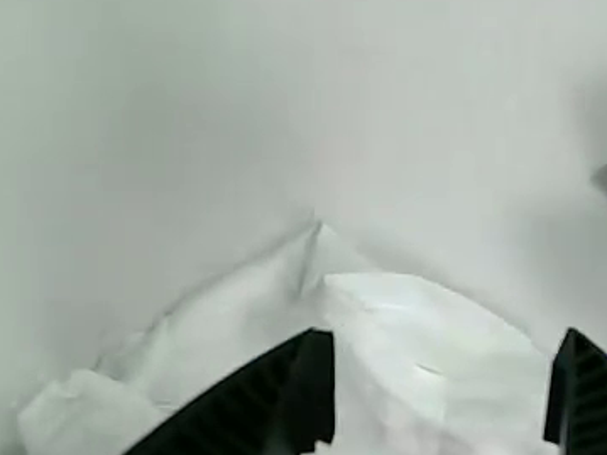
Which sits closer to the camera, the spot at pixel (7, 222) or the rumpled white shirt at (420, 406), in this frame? rumpled white shirt at (420, 406)
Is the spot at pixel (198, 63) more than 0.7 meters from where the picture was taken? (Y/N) N.
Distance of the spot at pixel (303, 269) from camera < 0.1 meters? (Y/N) N.
